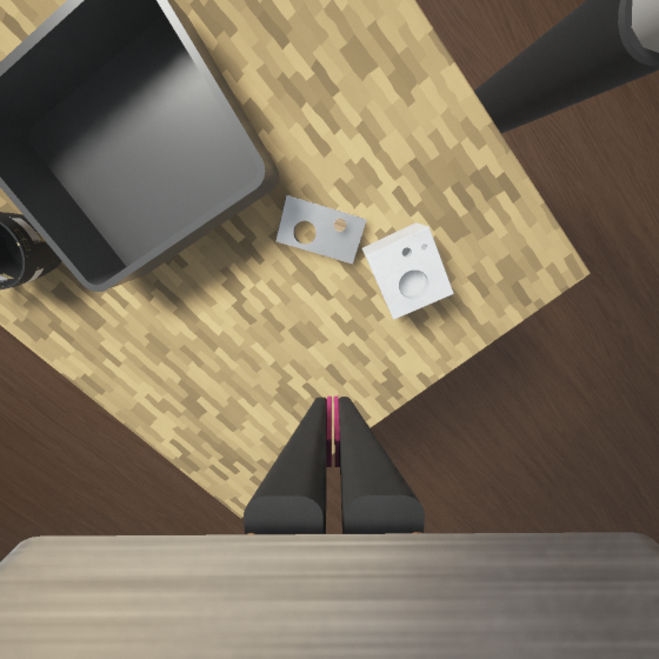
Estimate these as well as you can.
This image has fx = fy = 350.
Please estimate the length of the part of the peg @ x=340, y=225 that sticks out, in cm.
0.7
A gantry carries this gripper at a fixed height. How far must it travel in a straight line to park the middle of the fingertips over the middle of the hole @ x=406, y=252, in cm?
7.6
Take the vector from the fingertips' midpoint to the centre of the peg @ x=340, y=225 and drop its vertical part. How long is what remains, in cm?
6.2
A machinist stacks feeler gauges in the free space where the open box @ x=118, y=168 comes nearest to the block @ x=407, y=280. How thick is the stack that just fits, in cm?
10.9
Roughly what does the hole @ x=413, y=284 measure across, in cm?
2.8
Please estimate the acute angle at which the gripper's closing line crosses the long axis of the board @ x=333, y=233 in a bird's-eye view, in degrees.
17
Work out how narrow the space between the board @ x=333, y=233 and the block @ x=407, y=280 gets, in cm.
0.5
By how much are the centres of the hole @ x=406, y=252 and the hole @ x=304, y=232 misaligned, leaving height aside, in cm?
9.8
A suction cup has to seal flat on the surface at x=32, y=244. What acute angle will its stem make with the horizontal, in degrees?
2
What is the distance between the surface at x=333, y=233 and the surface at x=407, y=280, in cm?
9.0
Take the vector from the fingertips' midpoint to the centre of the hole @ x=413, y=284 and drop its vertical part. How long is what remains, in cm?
7.4
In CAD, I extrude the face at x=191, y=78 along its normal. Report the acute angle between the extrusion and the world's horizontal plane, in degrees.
90
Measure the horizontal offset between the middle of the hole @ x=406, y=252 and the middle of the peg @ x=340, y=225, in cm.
6.5
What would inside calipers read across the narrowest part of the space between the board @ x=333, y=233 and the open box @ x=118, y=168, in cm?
1.4
